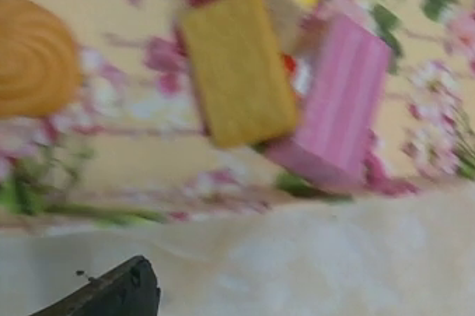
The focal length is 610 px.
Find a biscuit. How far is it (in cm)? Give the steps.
Position in the image: (238, 73)
Opposite edges: (217, 0), (260, 142)
Span in the image = sqrt((260 - 217)**2 + (142 - 0)**2) = 148 px
Physical span ~ 5.6 cm
Distance from the camera = focal length * physical span / span in the image = 610 * 5.6 / 148 = 23.1 cm
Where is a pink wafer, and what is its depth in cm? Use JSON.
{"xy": [321, 151], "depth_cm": 23.7}
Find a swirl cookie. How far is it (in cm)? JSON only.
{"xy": [11, 49], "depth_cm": 19.1}
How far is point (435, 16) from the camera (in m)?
0.334
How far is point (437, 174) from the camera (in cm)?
31.6
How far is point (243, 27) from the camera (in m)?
0.227
